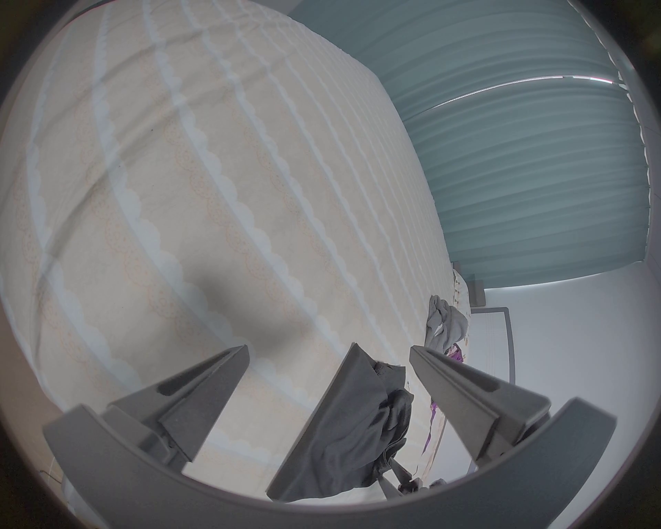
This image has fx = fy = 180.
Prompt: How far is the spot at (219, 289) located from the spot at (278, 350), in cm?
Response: 7.9 centimetres.

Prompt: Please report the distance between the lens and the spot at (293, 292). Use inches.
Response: 7.0 inches.

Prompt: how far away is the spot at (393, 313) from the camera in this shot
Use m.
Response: 0.341 metres.

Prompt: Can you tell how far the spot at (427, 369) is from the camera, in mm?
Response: 73 millimetres.

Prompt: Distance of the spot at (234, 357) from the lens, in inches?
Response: 3.0 inches.

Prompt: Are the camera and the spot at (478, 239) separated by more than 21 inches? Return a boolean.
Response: True

